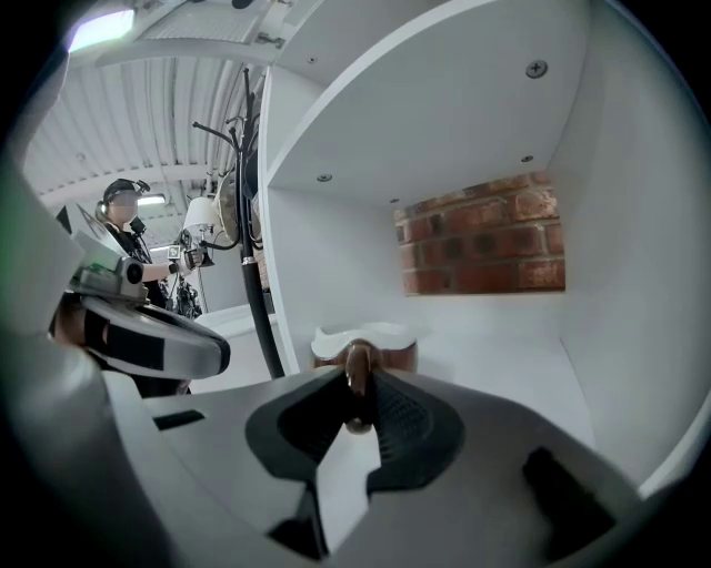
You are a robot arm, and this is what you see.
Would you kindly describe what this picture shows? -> A gripper with dark fingers holds a brown object by a white and brown item in a white shelving unit, with a brick wall visible through an opening and a person wearing headgear in the background on the left.
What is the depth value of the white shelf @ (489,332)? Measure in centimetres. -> The range from the camera to the white shelf @ (489,332) is 21.5 cm.
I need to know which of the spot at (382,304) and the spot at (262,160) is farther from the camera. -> Between the spot at (382,304) and the spot at (262,160), the more distant from the lens is the spot at (382,304).
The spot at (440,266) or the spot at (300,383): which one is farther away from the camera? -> Checking the spot at (440,266) against the spot at (300,383), the farther from the camera turns out to be the spot at (440,266).
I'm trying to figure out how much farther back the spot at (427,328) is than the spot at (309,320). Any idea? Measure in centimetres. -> Taking the spot at (309,320) as the reference, the spot at (427,328) is farther away by 12.0 cm.
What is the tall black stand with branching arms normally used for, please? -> It is normally used for hanging coats, hats and bags.
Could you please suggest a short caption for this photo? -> Robot gripper reaching into a shelf
